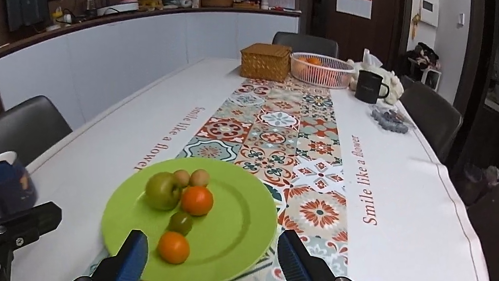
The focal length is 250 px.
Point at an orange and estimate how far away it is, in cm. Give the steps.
Pixel: (172, 246)
Edges: (159, 240), (188, 255)
Size in the image = sqrt((188 - 159)^2 + (255 - 240)^2) = 33 px
Real size: about 3.5 cm
Depth = focal length * real size / size in the image = 250 * 3.5 / 33 = 26.5 cm
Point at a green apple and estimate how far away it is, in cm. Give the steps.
Pixel: (163, 190)
Edges: (144, 191), (181, 191)
Size in the image = 181 - 144 = 37 px
Real size: about 4.7 cm
Depth = focal length * real size / size in the image = 250 * 4.7 / 37 = 31.8 cm
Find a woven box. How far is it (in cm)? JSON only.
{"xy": [261, 61], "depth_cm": 77.8}
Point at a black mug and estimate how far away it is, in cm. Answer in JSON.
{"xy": [368, 83], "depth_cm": 65.2}
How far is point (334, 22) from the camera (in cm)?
174.3
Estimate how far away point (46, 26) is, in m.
1.01
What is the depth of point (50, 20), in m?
1.01
